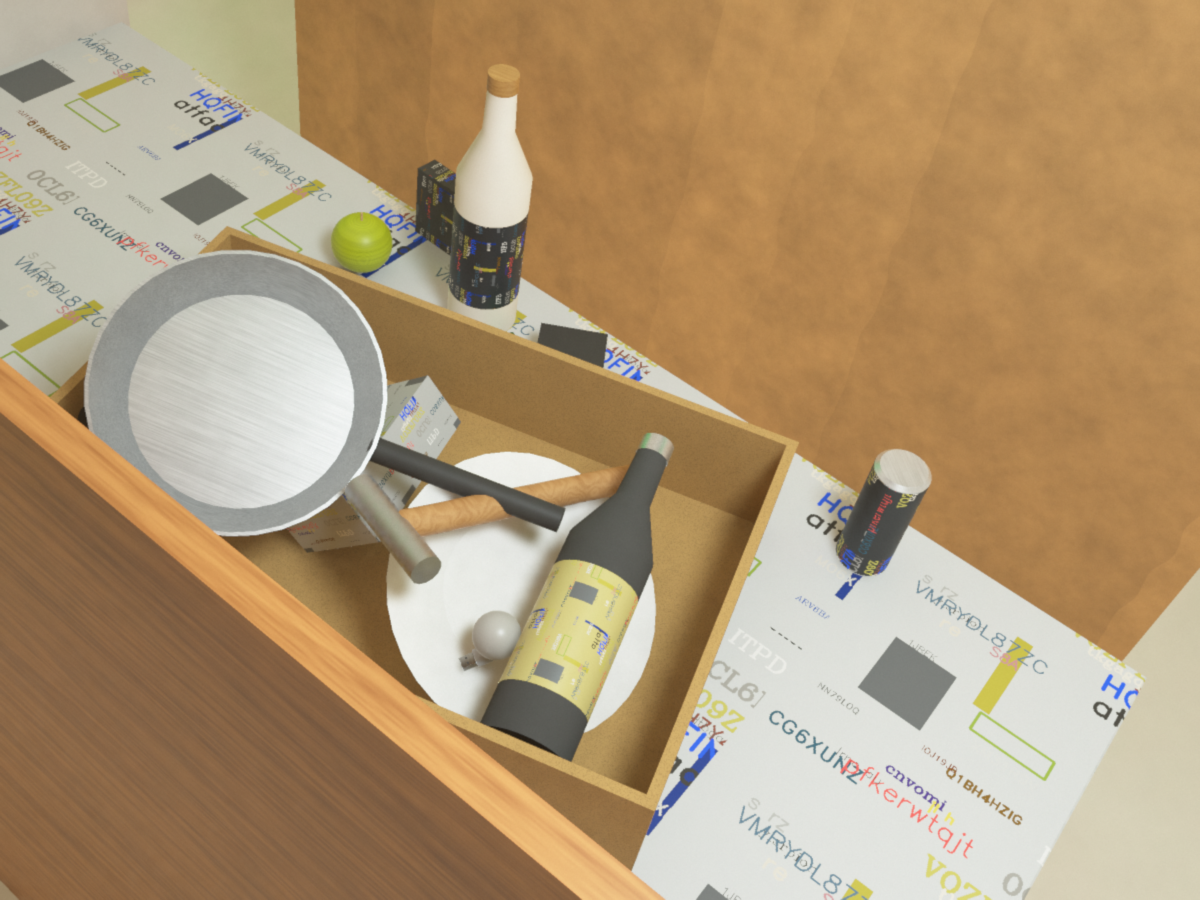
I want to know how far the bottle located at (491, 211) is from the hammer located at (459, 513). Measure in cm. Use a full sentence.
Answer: As the crow flies, the bottle located at (491, 211) to the hammer located at (459, 513) is 36.1cm.
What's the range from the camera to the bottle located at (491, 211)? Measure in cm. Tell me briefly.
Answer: The scene depth at the bottle located at (491, 211) is 123.6cm.
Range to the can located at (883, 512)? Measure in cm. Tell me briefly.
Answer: The depth of the can located at (883, 512) is 114.1cm.
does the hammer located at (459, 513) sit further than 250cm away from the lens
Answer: no
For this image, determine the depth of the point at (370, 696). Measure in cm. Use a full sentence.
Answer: Looking through the camera, the point at (370, 696) is about 48.9cm away.
